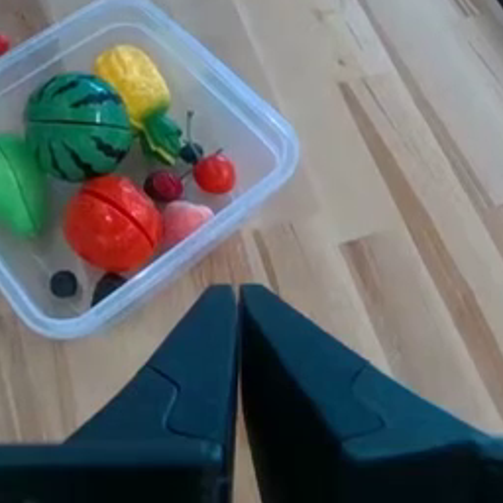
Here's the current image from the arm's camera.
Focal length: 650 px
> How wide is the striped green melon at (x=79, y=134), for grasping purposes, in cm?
The striped green melon at (x=79, y=134) measures 5.8 cm across.
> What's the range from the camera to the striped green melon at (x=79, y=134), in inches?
In this image, the depth of the striped green melon at (x=79, y=134) is roughly 14.3 in.
